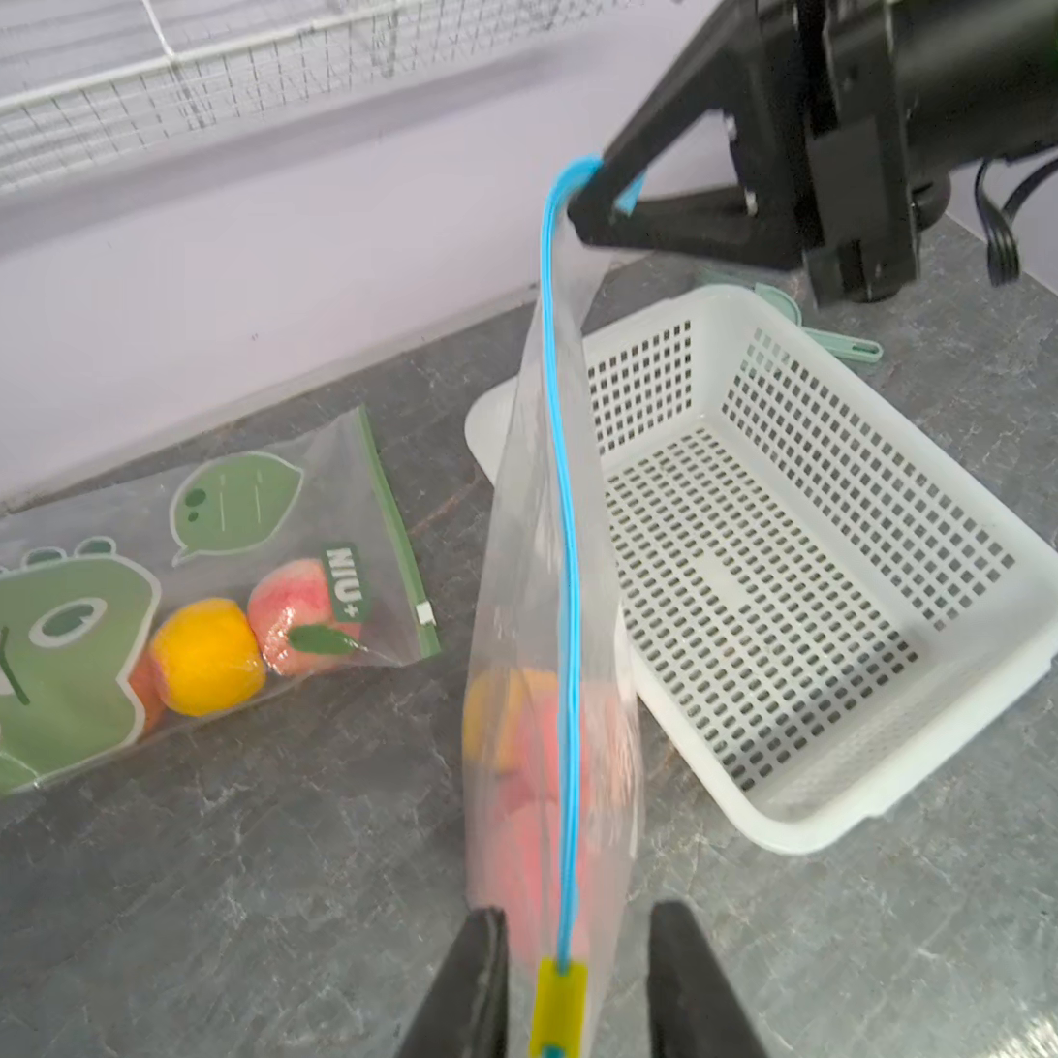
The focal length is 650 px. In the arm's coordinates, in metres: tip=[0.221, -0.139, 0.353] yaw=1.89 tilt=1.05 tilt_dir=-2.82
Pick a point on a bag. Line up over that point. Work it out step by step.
Bag: at (146, 603)
Spot straight below the gripper: (566, 941)
Error right in the picture ≈ -0.282 m
Error up in the picture ≈ 0.212 m
Picture right, in the arm's axes = (cos(yaw), sin(yaw)) = (cos(1.89), sin(1.89)) = (-0.314, 0.949)
Picture up, in the arm's axes = (-sin(yaw), cos(yaw)) = (-0.949, -0.314)
Move = error right × picture right + error up × picture up = -0.282 × (-0.314, 0.949) + 0.212 × (-0.949, -0.314) = (-0.113, -0.334) m
Target = tip + move = (0.221, -0.139) + (-0.113, -0.334) = (0.108, -0.473) m
Distance to move = √((-0.113)² + (-0.334)²) = 0.353 m
Lined up before the move (within 0.02 m)? 0.353 ≥ 0.02, so no
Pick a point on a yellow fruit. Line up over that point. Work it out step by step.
Yellow fruit: at (204, 651)
Spot straight below the gripper: (566, 941)
Error right in the picture ≈ -0.236 m
Error up in the picture ≈ 0.181 m
Picture right, in the arm's axes = (cos(yaw), sin(yaw)) = (cos(1.89), sin(1.89)) = (-0.314, 0.949)
Picture up, in the arm's axes = (-sin(yaw), cos(yaw)) = (-0.949, -0.314)
Move = error right × picture right + error up × picture up = -0.236 × (-0.314, 0.949) + 0.181 × (-0.949, -0.314) = (-0.098, -0.281) m
Target = tip + move = (0.221, -0.139) + (-0.098, -0.281) = (0.123, -0.420) m
Distance to move = √((-0.098)² + (-0.281)²) = 0.298 m
Lined up before the move (within 0.02 m)? 0.298 ≥ 0.02, so no
